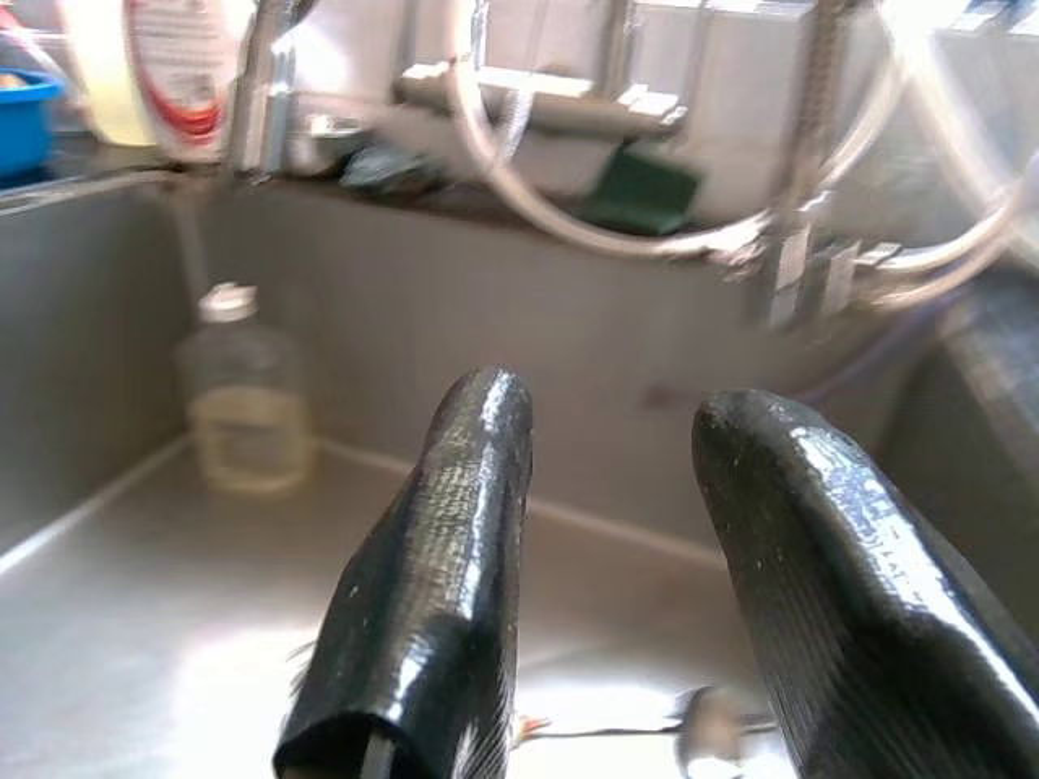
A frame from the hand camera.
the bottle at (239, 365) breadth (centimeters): 8
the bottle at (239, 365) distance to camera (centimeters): 47
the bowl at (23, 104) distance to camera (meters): 0.40
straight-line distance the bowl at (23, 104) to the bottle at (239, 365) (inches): 8
